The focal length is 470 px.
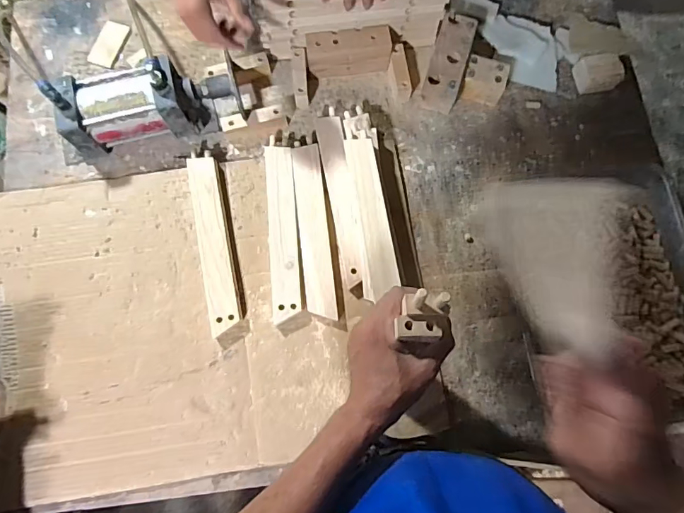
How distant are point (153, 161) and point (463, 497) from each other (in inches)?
26.70

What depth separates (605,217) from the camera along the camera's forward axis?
0.757m

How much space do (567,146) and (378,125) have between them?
33.1 centimetres

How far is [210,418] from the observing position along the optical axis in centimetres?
68.2

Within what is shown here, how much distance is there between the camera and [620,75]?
79.0 centimetres

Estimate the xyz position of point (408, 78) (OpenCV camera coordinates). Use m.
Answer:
(0.113, -0.304, 0.794)

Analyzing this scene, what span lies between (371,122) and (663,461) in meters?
0.619

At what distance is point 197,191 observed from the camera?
73.9cm

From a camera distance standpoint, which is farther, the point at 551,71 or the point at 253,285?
the point at 551,71

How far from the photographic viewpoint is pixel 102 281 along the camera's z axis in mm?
725

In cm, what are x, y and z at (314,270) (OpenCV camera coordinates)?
(-4.3, 2.2, 72.2)

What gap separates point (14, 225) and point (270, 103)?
0.457 m

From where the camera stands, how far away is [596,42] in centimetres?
83.8

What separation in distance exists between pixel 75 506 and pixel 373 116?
2.436 feet

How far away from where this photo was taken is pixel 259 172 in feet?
2.566

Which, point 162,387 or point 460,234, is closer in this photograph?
point 162,387

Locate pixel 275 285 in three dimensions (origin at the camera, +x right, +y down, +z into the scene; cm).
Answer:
(-10.2, 4.4, 71.3)

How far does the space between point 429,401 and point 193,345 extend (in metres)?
0.364

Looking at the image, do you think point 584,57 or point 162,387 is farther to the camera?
point 584,57

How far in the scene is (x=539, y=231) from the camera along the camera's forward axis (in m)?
0.767

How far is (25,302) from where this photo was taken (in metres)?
0.716
